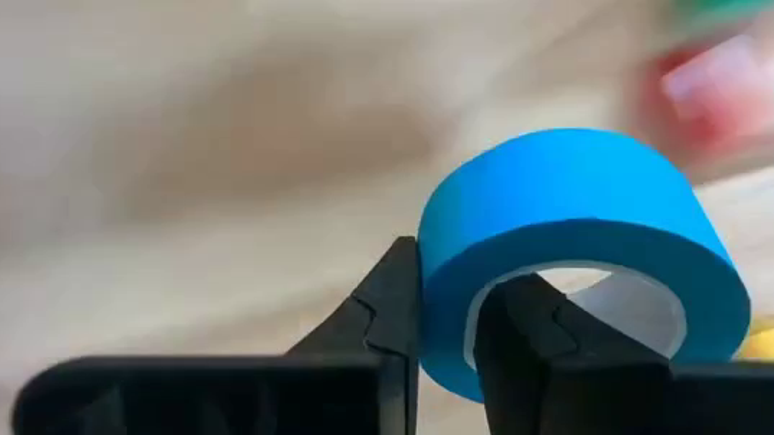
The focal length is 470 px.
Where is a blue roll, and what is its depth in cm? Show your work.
Location: (572, 198)
Edges: (422, 281), (714, 231)
Apparent size = sqrt((714 - 422)^2 + (281 - 231)^2) = 296 px
Actual size: about 4.7 cm
Distance = focal length * actual size / apparent size = 470 * 4.7 / 296 = 7.5 cm
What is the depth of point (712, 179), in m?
0.179
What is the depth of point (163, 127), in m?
0.126
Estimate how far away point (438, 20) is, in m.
0.138
